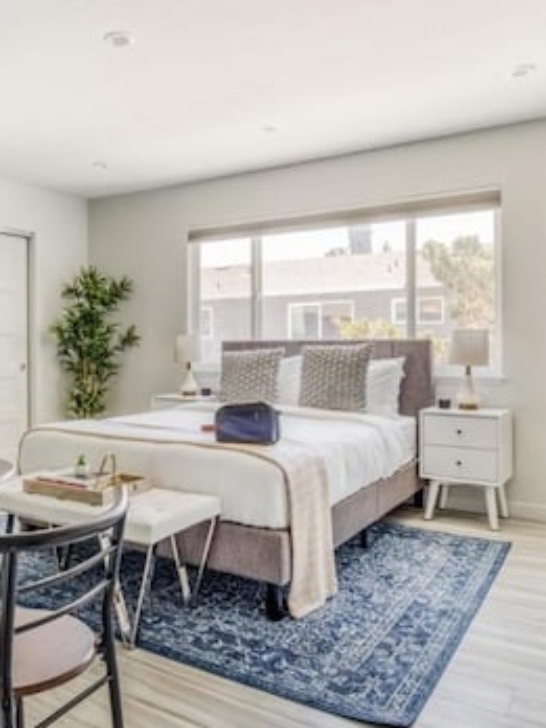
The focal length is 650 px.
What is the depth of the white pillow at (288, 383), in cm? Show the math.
Edges: (290, 355), (286, 405)
True size ≈ 35.4 cm
Apparent size = √((290 − 286)² + (405 − 355)²) = 50 px
Distance = focal length × true size ÷ apparent size = 650 × 35.4 ÷ 50 = 460.2 cm
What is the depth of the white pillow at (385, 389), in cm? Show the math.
Edges: (386, 358), (384, 415)
True size ≈ 36.9 cm
Apparent size = √((386 − 384)² + (415 − 358)²) = 57 px
Distance = focal length × true size ÷ apparent size = 650 × 36.9 ÷ 57 = 420.8 cm
